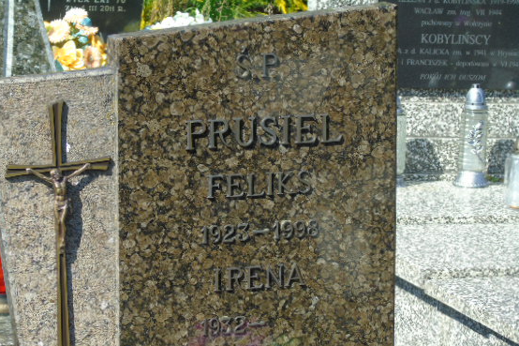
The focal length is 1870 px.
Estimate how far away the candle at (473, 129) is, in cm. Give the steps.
Opposite edges: (472, 84), (471, 188)
Actual size ≈ 26.9 cm
Size in the image = √((472 - 471)² + (188 - 84)²) = 104 px
Distance = focal length × actual size / size in the image = 1870 × 26.9 / 104 = 483.7 cm
